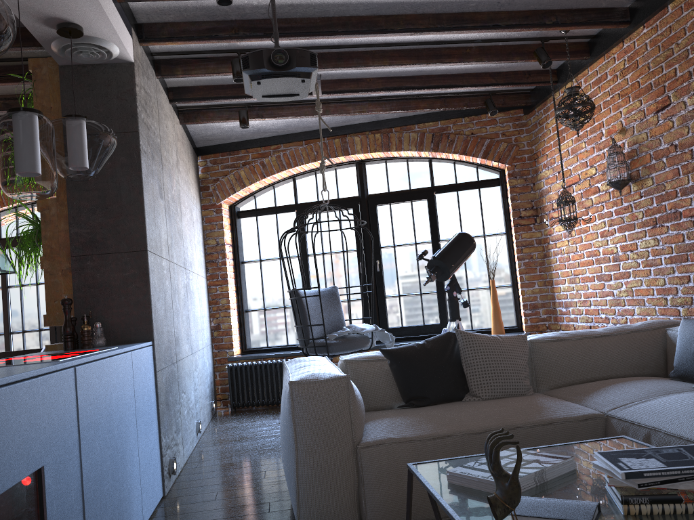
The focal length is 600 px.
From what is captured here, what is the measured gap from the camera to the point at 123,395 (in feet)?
8.51

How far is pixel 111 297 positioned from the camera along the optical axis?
328 centimetres

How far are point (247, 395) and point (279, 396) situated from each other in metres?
0.34

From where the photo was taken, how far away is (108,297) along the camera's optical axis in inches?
129

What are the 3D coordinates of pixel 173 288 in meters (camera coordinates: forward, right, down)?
(4.05, -1.17, 0.17)

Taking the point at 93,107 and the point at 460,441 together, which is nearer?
the point at 460,441

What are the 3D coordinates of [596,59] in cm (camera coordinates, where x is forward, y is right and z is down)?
(445, 185, -151)

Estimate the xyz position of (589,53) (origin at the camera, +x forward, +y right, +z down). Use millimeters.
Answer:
(4482, 1807, -1573)

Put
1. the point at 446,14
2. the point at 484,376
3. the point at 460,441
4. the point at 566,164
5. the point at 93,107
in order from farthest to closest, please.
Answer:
the point at 566,164
the point at 446,14
the point at 93,107
the point at 484,376
the point at 460,441

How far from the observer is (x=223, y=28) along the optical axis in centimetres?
364

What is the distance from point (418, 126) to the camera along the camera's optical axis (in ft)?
19.4

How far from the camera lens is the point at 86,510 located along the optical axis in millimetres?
2000

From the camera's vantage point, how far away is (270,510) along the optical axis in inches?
112

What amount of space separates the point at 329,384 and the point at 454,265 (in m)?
2.63

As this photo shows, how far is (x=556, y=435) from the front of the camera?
8.48ft

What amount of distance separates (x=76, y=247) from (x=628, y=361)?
122 inches

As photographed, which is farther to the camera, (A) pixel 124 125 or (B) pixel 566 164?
(B) pixel 566 164

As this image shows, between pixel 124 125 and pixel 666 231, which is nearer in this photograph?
pixel 124 125

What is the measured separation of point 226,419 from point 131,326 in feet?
8.12

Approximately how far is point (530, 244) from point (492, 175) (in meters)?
38.6

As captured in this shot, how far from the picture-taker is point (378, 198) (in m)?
6.23

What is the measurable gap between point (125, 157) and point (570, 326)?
3869 mm

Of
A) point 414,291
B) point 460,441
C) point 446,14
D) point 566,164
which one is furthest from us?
point 414,291
